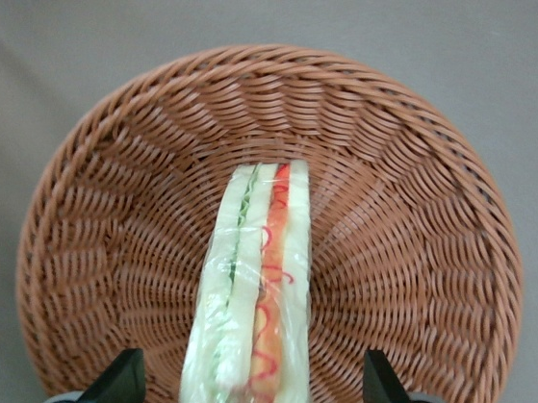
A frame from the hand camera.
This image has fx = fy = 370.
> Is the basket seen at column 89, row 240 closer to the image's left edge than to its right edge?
Yes.
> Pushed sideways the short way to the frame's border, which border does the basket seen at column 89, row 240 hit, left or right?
Left.
